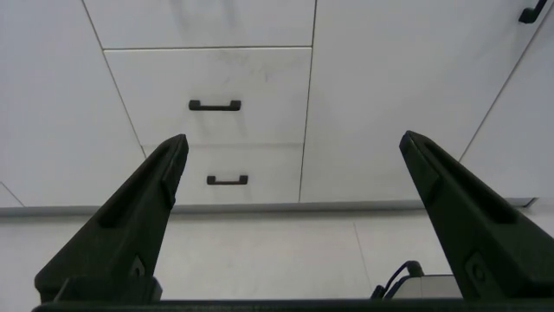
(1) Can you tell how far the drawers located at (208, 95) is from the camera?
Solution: 55.9 cm
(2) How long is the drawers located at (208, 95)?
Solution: 36.1 cm
